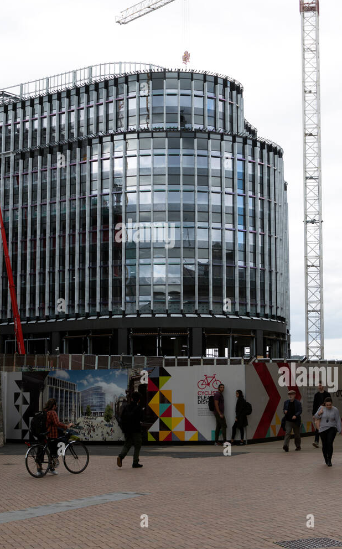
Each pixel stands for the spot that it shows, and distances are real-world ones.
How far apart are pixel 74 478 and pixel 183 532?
7019 millimetres

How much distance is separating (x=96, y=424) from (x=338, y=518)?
1616 cm

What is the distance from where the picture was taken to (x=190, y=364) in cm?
3311

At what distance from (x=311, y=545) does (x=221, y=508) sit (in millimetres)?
3162

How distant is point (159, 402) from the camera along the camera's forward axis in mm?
25797

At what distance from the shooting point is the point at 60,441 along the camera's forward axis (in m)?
18.2

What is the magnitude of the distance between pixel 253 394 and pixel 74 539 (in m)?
15.7

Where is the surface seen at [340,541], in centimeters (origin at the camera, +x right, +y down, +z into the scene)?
(201, 317, 989)

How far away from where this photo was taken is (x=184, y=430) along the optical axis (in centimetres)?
2563

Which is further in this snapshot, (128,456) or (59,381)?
(59,381)

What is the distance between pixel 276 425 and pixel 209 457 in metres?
5.70

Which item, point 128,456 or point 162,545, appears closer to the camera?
point 162,545

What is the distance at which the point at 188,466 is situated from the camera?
1934cm

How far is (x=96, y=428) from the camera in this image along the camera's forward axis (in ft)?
88.1

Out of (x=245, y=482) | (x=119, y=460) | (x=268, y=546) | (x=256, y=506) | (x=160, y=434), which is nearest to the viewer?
(x=268, y=546)

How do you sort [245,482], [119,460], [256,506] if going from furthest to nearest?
1. [119,460]
2. [245,482]
3. [256,506]

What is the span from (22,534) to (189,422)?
15.2 m

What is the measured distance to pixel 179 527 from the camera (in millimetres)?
11033

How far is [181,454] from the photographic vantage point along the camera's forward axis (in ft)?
74.5

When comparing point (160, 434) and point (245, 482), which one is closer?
point (245, 482)

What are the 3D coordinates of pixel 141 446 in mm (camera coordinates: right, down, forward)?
(-915, 5413, 25899)

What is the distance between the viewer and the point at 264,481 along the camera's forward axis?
15905 millimetres

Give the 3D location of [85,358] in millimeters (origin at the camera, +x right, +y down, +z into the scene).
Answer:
(-2969, 2910, 28509)
